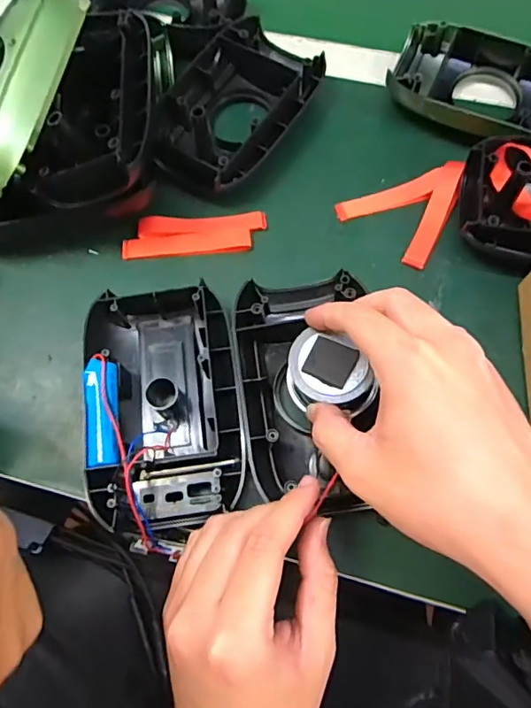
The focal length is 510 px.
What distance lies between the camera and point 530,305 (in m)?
0.35

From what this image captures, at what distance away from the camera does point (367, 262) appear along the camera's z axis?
391 mm

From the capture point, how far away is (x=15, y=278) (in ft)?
1.31

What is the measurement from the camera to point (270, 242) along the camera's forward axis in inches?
15.64

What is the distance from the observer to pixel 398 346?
0.746ft

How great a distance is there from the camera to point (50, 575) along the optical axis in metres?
0.49

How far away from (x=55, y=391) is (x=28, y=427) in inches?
1.21

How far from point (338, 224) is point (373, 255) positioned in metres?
0.04

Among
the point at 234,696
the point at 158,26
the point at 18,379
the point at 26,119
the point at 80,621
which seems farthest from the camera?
the point at 80,621

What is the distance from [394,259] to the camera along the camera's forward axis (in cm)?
39.1

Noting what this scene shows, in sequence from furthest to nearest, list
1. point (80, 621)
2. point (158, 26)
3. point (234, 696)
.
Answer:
point (80, 621) → point (158, 26) → point (234, 696)

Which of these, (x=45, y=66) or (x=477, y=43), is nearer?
(x=45, y=66)

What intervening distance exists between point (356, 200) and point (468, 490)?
0.27 meters

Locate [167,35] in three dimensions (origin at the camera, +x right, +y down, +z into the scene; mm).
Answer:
(-83, -269, 435)

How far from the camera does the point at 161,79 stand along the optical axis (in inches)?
17.65

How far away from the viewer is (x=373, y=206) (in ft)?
1.33

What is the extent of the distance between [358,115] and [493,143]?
0.12 meters

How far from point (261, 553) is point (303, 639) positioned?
0.169 ft

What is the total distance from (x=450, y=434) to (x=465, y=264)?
0.719 ft

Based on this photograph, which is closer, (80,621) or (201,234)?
(201,234)

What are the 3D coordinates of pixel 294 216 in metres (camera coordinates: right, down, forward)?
(0.023, -0.109, 0.407)

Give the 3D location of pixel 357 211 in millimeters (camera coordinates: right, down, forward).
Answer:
(73, -112, 405)

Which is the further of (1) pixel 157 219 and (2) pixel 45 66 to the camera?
(1) pixel 157 219
